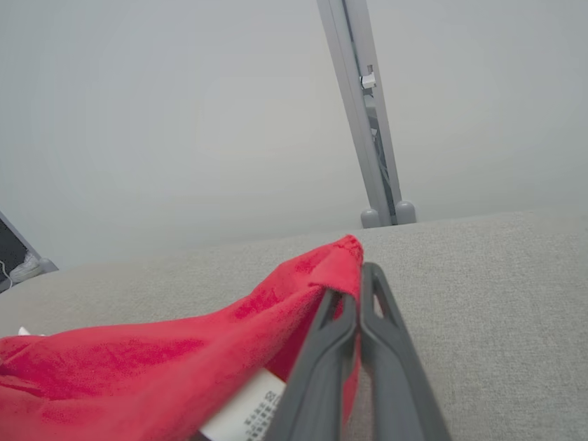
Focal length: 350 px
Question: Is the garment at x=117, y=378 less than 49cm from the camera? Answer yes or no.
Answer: yes

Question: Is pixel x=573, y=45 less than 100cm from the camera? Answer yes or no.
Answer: yes

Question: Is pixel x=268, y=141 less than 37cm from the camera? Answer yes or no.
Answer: no

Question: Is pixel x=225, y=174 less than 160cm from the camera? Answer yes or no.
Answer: yes

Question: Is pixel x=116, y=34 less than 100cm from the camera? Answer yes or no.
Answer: yes

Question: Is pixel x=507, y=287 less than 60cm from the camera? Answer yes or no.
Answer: yes

